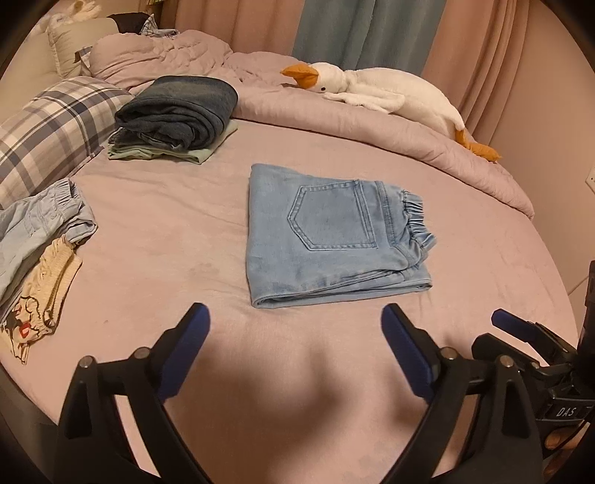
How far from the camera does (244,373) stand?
0.551ft

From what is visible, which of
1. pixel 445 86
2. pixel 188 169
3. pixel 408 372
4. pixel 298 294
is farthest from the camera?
pixel 445 86

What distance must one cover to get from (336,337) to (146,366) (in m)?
0.179

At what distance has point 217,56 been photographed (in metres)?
0.742

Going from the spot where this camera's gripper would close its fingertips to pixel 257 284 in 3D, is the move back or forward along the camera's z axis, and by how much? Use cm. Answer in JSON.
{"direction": "forward", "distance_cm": 8.0}

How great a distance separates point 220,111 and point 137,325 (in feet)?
1.229

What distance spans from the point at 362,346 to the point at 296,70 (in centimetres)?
74.4

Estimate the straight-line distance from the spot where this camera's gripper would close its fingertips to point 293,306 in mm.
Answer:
96

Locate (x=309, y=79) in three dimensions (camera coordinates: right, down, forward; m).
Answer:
(0.036, -0.540, 0.613)

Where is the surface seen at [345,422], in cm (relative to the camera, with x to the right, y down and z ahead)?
(4.1, 15.5, 15.0)

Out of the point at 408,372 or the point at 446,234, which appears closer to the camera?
the point at 408,372

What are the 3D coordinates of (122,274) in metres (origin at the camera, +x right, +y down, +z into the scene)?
(-0.196, 0.035, 0.198)

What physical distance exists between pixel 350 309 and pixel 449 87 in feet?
5.199

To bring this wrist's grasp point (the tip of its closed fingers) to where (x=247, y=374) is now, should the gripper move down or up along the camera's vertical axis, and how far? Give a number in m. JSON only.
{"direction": "down", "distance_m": 0.077}

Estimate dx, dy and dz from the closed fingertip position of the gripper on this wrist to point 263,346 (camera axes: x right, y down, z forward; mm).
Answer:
(-31, 58, 58)

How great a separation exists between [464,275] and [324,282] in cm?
26.2

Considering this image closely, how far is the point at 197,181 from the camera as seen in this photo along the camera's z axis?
324 millimetres

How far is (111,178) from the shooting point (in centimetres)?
29.0

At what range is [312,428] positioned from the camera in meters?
0.144

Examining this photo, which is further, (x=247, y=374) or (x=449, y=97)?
(x=449, y=97)

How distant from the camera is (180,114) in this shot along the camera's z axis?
303mm

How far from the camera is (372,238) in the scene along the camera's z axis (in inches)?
10.76

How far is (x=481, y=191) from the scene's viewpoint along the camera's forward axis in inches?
22.60

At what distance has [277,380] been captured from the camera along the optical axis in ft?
0.558

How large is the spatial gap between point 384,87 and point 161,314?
2.802ft

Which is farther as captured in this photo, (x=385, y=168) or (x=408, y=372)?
(x=385, y=168)

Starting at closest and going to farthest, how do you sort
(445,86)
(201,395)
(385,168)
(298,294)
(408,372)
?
1. (408,372)
2. (201,395)
3. (298,294)
4. (385,168)
5. (445,86)
